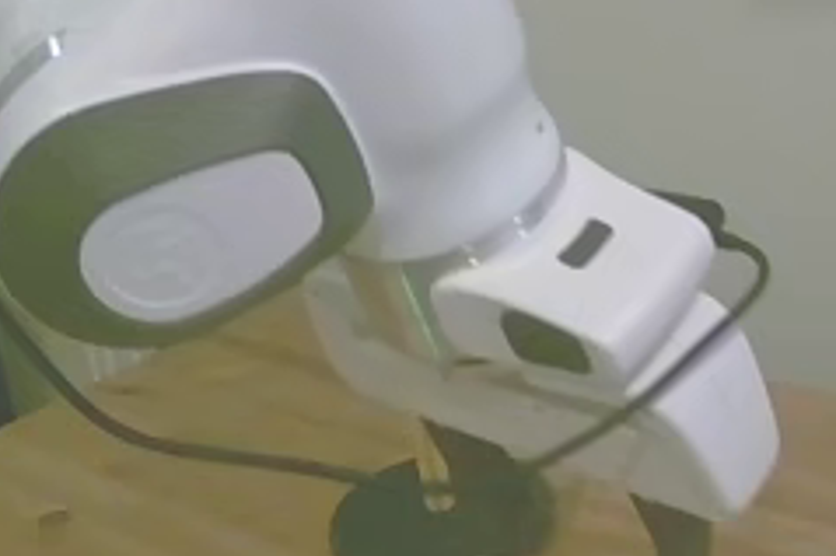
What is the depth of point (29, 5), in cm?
46.9
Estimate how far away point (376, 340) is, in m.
0.553
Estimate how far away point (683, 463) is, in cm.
46.7
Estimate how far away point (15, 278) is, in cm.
40.1
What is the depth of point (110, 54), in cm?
39.8
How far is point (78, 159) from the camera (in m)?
0.384
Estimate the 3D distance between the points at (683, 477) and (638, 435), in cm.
2.1
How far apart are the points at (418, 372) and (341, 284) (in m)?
0.047
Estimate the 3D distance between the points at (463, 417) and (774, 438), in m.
0.130
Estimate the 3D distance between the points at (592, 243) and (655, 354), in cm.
4.1
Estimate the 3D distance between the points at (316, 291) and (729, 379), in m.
0.182
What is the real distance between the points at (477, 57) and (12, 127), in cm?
13.8
